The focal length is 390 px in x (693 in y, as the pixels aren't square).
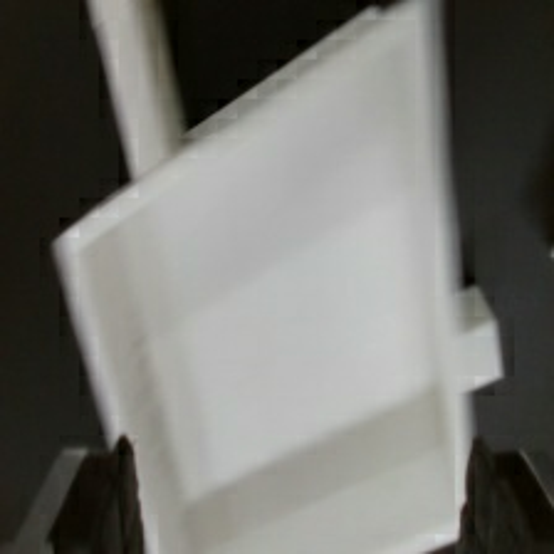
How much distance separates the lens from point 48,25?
235 millimetres

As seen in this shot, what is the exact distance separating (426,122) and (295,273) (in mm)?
91

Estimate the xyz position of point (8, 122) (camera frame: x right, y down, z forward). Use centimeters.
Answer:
(-17.3, -5.4, 24.9)

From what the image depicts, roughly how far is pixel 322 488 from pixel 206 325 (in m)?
0.102

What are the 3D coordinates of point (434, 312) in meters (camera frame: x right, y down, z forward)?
(0.094, 0.014, 0.240)

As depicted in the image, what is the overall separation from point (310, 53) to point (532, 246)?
5.74 inches

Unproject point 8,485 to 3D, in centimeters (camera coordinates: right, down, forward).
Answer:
(-21.3, 9.4, 30.5)

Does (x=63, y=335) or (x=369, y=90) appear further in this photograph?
(x=63, y=335)

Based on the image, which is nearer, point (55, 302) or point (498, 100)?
point (498, 100)

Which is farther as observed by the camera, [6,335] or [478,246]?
[6,335]

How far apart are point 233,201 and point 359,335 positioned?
0.093 m

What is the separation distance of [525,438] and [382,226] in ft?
0.410

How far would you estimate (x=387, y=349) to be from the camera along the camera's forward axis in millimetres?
248

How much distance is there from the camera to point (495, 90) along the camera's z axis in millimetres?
218

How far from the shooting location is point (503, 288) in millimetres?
237

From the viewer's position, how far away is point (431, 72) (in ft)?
0.720

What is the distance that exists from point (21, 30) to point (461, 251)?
27.7 centimetres

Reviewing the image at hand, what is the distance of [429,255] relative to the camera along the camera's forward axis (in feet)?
0.768

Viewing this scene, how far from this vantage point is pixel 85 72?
9.38 inches

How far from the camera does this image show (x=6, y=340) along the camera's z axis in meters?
0.279

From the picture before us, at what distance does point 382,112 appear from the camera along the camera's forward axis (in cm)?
22.2
